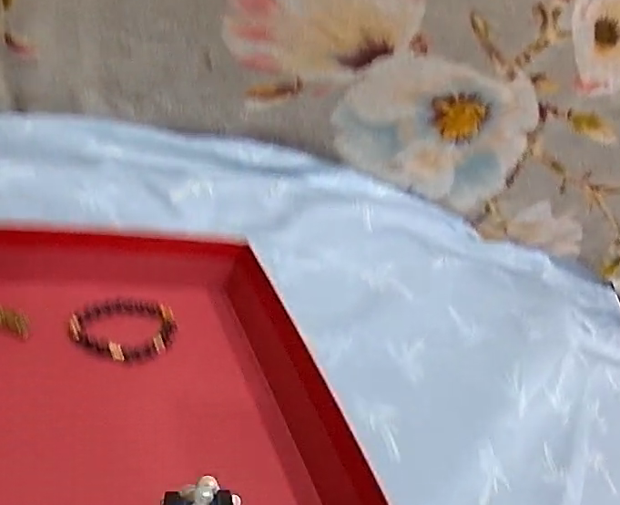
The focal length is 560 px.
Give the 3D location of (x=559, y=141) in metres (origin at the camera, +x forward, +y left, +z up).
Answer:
(0.607, -0.294, 0.138)

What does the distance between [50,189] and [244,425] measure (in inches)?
10.36

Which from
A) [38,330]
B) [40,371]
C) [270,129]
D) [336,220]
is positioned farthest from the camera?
[270,129]

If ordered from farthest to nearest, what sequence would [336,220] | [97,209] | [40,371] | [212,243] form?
1. [336,220]
2. [97,209]
3. [212,243]
4. [40,371]

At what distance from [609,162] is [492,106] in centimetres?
17.8

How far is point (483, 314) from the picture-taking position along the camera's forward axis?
1.806 ft

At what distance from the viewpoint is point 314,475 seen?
12.27 inches

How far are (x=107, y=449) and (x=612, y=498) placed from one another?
44.7 centimetres

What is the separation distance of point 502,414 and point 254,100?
0.381 metres

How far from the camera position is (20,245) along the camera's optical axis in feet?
1.096

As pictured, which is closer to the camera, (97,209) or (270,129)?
(97,209)

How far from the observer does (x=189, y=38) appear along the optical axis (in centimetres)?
51.3

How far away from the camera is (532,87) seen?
0.559 meters

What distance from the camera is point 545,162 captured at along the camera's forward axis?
0.629 m

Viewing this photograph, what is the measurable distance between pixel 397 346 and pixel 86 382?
26.0 centimetres

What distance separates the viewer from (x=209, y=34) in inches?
20.16

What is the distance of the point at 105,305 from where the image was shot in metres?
0.358

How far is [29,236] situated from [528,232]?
0.599m

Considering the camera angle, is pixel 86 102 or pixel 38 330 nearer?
pixel 38 330

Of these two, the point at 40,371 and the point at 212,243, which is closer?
the point at 40,371

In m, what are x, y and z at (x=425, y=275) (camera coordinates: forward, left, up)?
(0.548, -0.114, -0.020)

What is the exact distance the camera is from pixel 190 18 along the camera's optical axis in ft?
1.634

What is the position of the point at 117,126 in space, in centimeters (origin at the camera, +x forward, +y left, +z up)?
(53.4, 18.6, 13.2)
